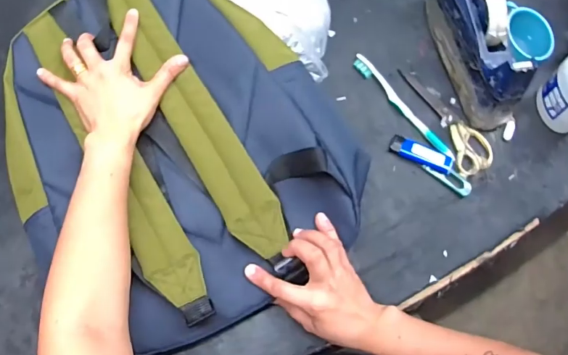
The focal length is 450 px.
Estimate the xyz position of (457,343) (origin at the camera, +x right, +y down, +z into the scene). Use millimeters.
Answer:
(182, 168, 408)

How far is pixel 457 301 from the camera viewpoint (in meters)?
1.375

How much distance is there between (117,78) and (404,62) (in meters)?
0.367

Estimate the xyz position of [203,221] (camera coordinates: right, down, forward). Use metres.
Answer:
(-0.083, 0.047, 0.460)

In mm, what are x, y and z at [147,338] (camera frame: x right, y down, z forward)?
(-133, 170, 426)

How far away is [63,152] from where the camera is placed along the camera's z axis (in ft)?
1.458

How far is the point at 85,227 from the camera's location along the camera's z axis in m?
0.359

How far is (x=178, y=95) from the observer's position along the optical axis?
478 mm

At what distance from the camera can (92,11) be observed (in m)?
0.476

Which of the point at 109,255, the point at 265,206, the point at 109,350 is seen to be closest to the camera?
the point at 109,350

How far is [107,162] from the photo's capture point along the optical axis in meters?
0.402

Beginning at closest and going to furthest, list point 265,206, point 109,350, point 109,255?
point 109,350
point 109,255
point 265,206

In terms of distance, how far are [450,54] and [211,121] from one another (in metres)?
0.329

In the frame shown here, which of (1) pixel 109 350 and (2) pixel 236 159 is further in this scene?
(2) pixel 236 159

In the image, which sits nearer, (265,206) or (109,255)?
(109,255)

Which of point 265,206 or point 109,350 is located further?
point 265,206

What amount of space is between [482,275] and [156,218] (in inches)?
48.06

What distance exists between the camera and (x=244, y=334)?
0.471 m

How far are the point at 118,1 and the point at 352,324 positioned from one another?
17.59 inches

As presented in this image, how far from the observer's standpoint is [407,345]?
0.418 m

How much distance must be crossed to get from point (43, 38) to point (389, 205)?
457mm

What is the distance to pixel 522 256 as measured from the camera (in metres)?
1.321

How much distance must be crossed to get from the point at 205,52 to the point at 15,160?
9.93 inches
